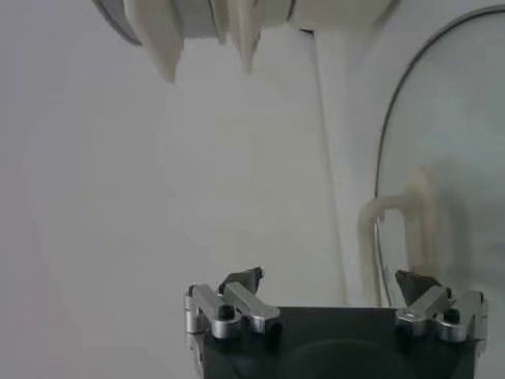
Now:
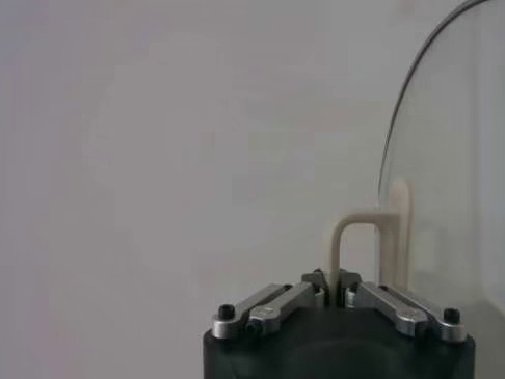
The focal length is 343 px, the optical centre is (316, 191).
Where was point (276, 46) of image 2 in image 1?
[107, 123]
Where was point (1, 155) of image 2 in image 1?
out of view
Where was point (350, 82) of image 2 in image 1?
[189, 158]
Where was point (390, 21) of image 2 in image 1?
[227, 99]
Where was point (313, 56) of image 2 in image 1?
[148, 133]
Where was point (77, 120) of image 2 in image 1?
out of view
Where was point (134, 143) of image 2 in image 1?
out of view
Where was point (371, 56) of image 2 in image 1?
[210, 132]
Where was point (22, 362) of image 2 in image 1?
out of view
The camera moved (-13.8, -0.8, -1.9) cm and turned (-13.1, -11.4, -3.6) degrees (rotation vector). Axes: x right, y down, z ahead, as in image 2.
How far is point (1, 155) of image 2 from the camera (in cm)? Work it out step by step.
Match in image 1: out of view, so can't triangulate
Depth ≈ 60.2 cm
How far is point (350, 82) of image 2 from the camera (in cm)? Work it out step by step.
Match in image 1: (189, 158)
Lens distortion: small
Corrected for the turn = (189, 158) rotated by (13.1, 11.4, 3.6) degrees = (263, 73)
Parallax in x = 263 - 350 = -87 px
Pixels from centre = 263 - 316 = -53 px
Depth = (focal length · move right - pixels from centre · move ahead) / parallax = (343 · (-13.8) - (-53) · (-1.9)) / (-87) = (-4733.4 - 100.7) / (-87) = -4834.1 / (-87) = 55.6 cm
